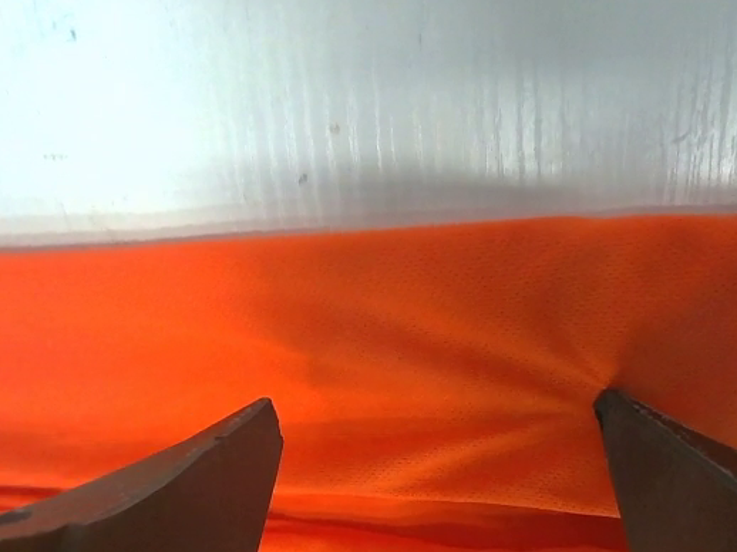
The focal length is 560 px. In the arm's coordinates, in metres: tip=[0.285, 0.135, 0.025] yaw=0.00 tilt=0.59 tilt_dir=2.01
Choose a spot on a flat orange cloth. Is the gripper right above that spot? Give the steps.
Flat orange cloth: pixel (416, 305)
Spot straight below the gripper: (448, 394)
Gap right in the picture ≈ -0.009 m
Gap up in the picture ≈ 0.026 m
Picture right, in the arm's axes = (cos(yaw), sin(yaw)) = (cos(0.00), sin(0.00)) = (1.000, 0.000)
Picture up, in the arm's axes = (-sin(yaw), cos(yaw)) = (0.000, 1.000)
Move = gap right × picture right + gap up × picture up = -0.009 × (1.000, 0.000) + 0.026 × (0.000, 1.000) = (-0.009, 0.026) m
Goal = tip + move = (0.285, 0.135) + (-0.009, 0.026) = (0.276, 0.161) m
Length of the move = √((-0.009)² + 0.026²) = 0.028 m
Lined up (within 0.02 m)? 0.028 ≥ 0.02, so no
